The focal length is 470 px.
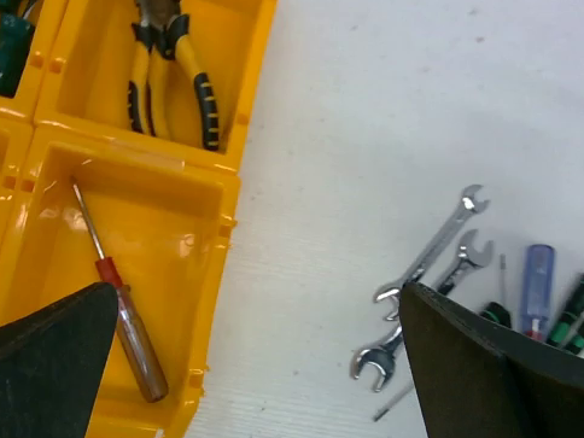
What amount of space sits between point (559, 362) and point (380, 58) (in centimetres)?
37.5

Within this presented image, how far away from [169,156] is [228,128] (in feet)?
0.149

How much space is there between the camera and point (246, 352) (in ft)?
1.137

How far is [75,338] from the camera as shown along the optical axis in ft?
0.385

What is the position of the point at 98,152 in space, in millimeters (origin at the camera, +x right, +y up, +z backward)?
(-109, 37, -262)

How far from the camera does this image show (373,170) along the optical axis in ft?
1.313

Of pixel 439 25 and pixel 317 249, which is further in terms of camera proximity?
pixel 439 25

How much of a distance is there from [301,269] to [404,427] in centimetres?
15.4

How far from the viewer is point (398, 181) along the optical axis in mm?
406

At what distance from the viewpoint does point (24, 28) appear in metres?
0.306

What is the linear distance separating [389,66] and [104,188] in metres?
0.261

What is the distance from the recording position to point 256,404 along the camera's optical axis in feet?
1.125

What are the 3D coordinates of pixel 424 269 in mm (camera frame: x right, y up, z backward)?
(111, -43, -400)

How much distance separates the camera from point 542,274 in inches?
16.47

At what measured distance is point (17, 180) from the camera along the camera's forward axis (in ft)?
0.808

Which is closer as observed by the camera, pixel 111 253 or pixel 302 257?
pixel 111 253

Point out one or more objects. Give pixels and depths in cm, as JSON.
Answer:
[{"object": "yellow tray", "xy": [229, 204], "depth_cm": 28.0}]

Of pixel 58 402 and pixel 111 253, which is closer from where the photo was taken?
pixel 58 402
